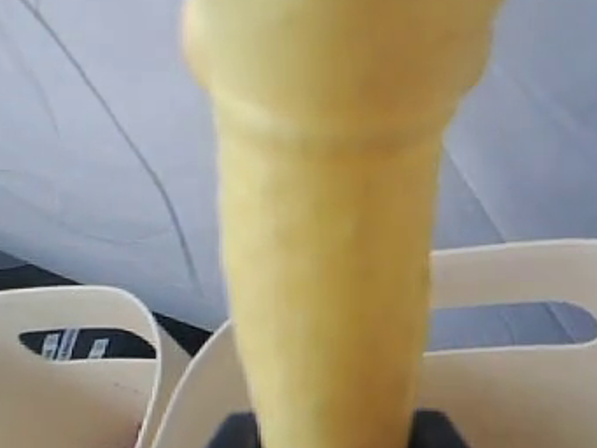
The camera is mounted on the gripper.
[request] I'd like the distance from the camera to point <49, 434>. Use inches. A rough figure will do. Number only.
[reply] 17
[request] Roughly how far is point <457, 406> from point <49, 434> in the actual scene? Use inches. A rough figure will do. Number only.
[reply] 9
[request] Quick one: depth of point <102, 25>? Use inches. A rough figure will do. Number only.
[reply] 17
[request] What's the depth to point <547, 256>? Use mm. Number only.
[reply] 246
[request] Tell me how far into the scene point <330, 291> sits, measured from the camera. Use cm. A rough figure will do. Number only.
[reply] 9
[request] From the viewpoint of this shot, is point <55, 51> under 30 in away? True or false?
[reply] True.
